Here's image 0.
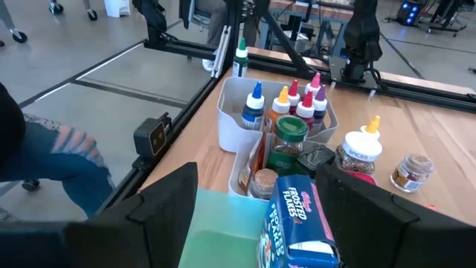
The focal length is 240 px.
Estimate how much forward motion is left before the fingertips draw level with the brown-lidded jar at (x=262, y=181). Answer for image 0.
16.2 cm forward.

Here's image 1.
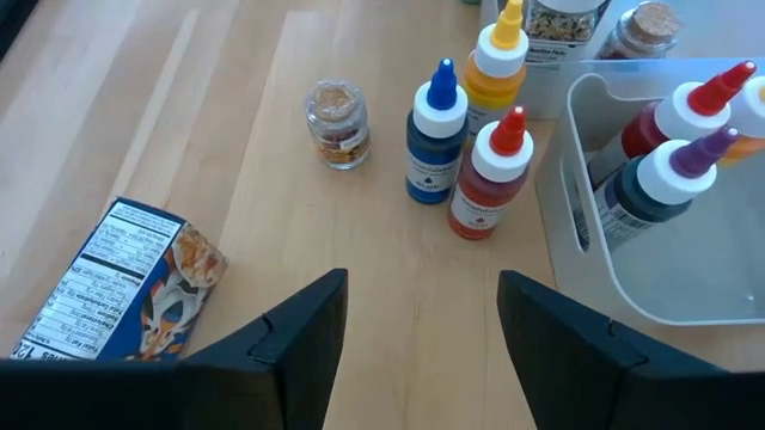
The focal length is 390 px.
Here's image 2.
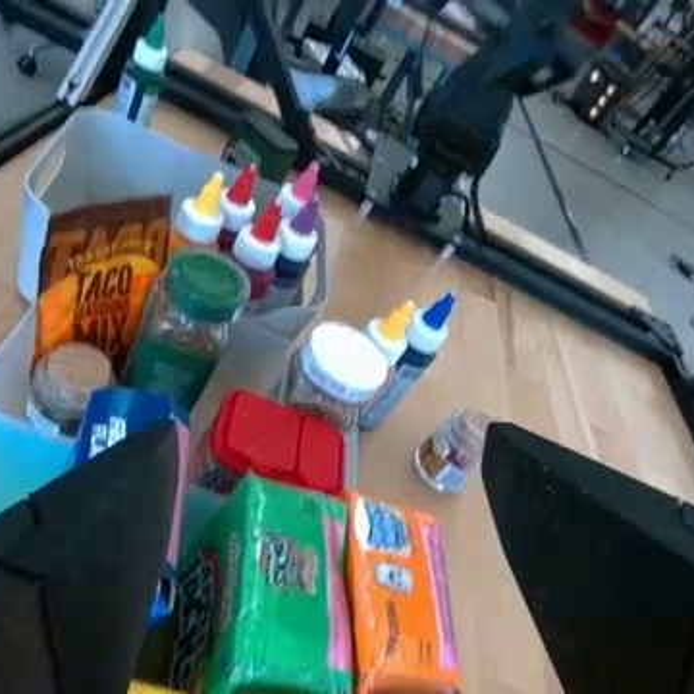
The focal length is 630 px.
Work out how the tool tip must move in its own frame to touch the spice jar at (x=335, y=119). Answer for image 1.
Approximately 4.2 cm left, 3.1 cm up and 15.1 cm forward.

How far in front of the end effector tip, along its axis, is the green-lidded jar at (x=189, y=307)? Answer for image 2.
19.6 cm along the approach axis.

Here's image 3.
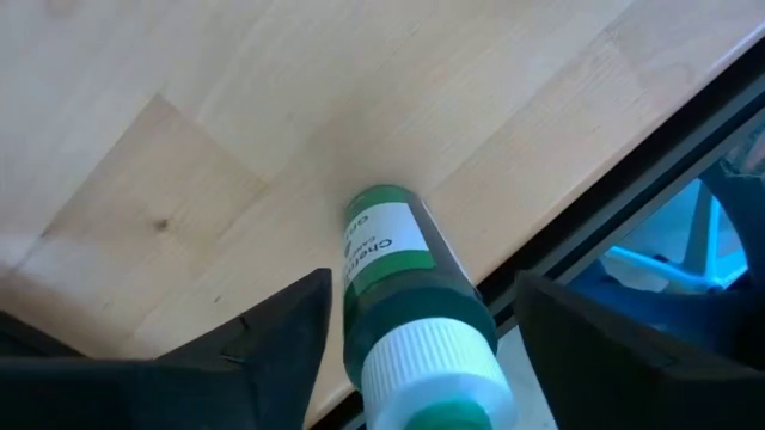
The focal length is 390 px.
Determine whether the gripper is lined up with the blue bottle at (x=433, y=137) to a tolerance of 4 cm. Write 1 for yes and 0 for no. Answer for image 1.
1

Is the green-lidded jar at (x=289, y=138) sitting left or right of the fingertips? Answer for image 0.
For the green-lidded jar at (x=289, y=138), it's right.

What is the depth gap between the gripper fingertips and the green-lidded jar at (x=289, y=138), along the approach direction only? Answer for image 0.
The green-lidded jar at (x=289, y=138) is 18.8 cm ahead.

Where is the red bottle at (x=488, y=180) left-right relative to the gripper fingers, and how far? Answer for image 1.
Approximately 4.0 cm right.

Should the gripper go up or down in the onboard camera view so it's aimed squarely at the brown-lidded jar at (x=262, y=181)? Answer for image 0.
Down, in its own frame.

